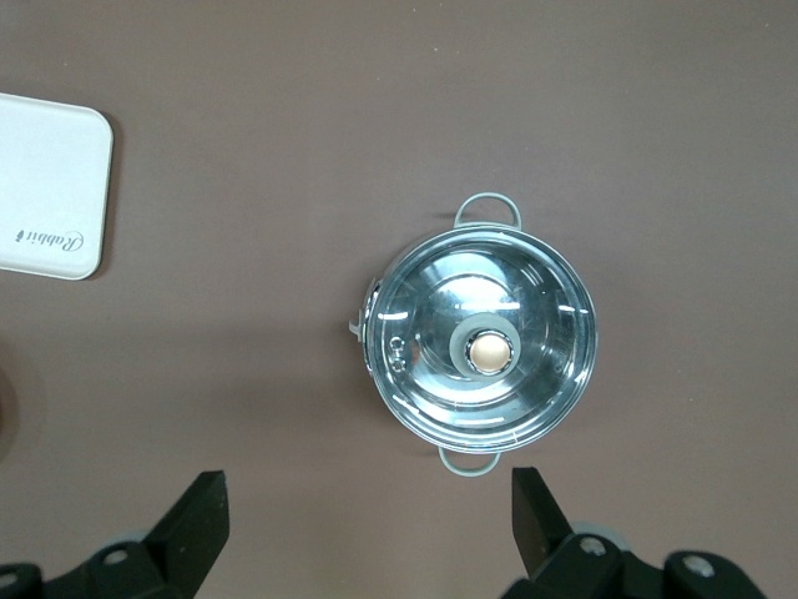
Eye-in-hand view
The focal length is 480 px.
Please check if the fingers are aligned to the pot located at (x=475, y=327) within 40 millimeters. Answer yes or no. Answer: No
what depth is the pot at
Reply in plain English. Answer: The photo places the pot at a depth of 471 millimeters.
